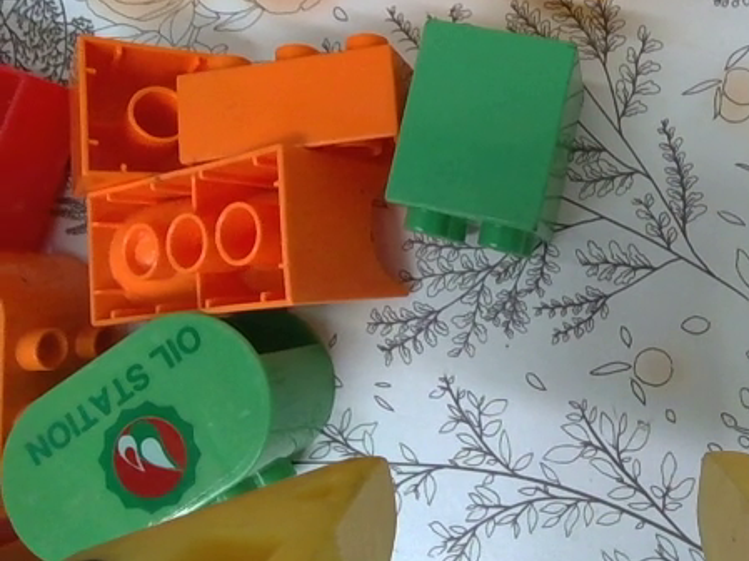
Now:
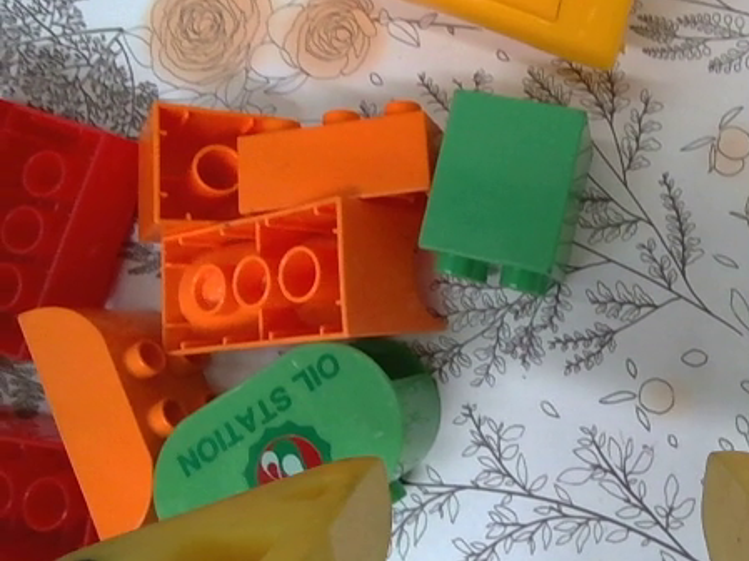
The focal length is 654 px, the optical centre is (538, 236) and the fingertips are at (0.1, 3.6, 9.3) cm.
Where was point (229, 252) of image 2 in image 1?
[165, 210]
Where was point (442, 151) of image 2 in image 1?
[412, 91]
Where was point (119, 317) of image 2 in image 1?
[43, 284]
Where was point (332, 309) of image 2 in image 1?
[276, 273]
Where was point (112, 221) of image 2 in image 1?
[39, 173]
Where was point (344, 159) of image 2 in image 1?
[299, 101]
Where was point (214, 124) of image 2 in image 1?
[152, 62]
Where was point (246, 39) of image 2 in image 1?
out of view
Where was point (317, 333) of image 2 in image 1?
[258, 300]
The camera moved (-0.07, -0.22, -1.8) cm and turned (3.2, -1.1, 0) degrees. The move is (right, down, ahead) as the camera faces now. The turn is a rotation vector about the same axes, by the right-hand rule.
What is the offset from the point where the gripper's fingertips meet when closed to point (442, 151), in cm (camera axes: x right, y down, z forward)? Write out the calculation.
Match in image 1: (412, 91)
Lens distortion: small
Corrected for the turn = (412, 91) rotated by (-3.2, 1.1, 0) degrees = (426, 129)
Parallax in y = 129 - 151 = -22 px
Pixels from centre = 129 - 236 = -107 px
Depth = (focal length * move down - pixels from centre * move ahead) / parallax = (654 * (-0.22) - (-107) * (-1.8)) / (-22) = (-143.88 - 192.6) / (-22) = -336.48 / (-22) = 15.3 cm
Right of the camera = (x - centre x) * depth / focal length = (442 - 538) * 15.3 / 654 = -2.2 cm
Down from the camera = (y - centre y) * depth / focal length = (151 - 236) * 15.3 / 654 = -2.0 cm
From the fingertips = (right, down, depth) - fingertips = (-2.2, -2.0, 15.3) - (0.1, 3.6, 9.3) = (-2.3, -5.6, 6.0) cm
Between the fingers? no
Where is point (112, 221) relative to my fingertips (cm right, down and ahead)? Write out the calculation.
Match in image 1: (39, 173)
Lens distortion: small
Corrected for the turn = (39, 173) rotated by (-3.2, 1.1, 0) degrees = (60, 210)
Parallax in x = 60 - 112 = -52 px
Pixels from centre = 60 - 538 = -478 px
Depth = (focal length * move right - pixels from centre * move ahead) / parallax = (654 * (-0.07) - (-478) * (-1.8)) / (-52) = (-45.78 - 860.4) / (-52) = -906.18 / (-52) = 17.4 cm
Right of the camera: about -11.5 cm
Down from the camera: about -0.4 cm
From the fingertips = (right, down, depth) - fingertips = (-11.5, -0.4, 17.4) - (0.1, 3.6, 9.3) = (-11.6, -4.0, 8.1) cm
Between the fingers? no
